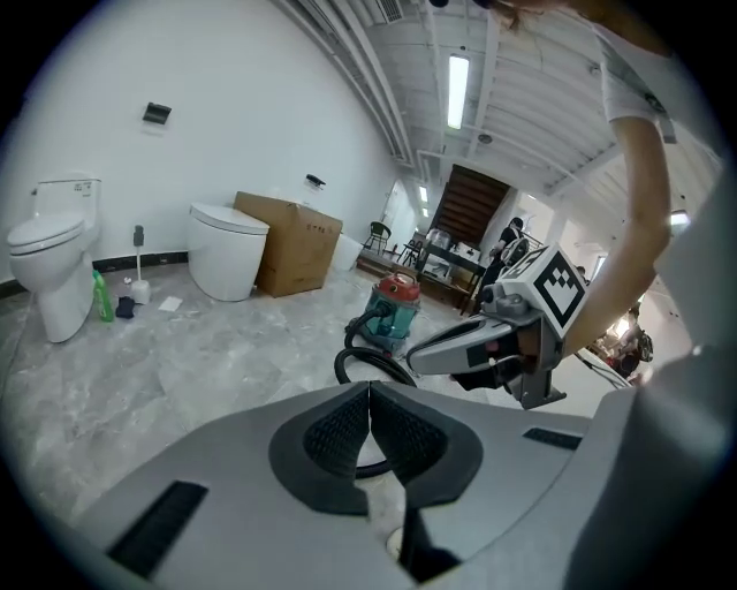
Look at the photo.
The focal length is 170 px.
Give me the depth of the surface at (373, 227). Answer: 390.1 centimeters.
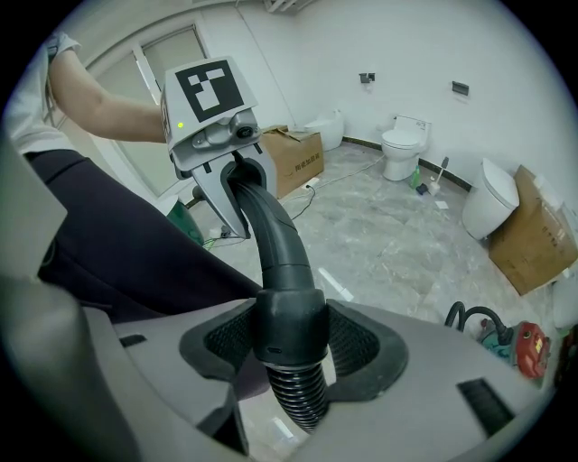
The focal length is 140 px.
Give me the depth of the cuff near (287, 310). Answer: 8.4 centimeters.
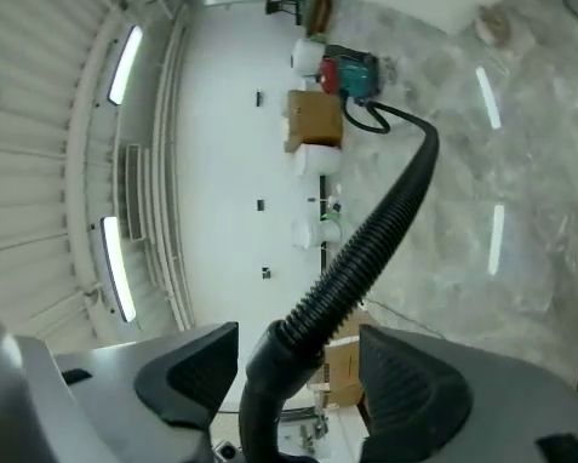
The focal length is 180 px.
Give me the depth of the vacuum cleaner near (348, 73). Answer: 111.8 centimeters.
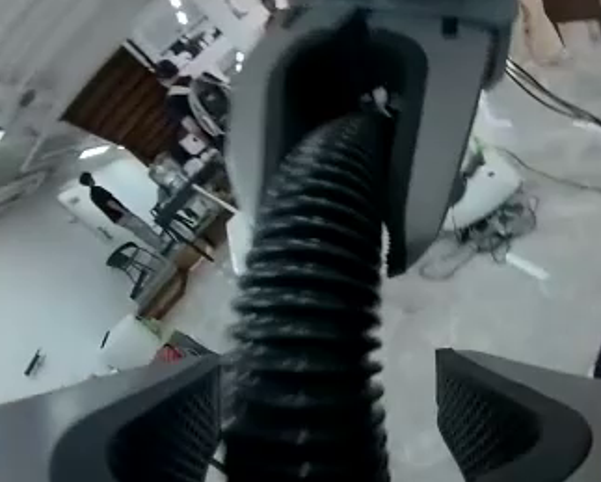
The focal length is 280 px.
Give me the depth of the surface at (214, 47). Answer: 336.2 centimeters.
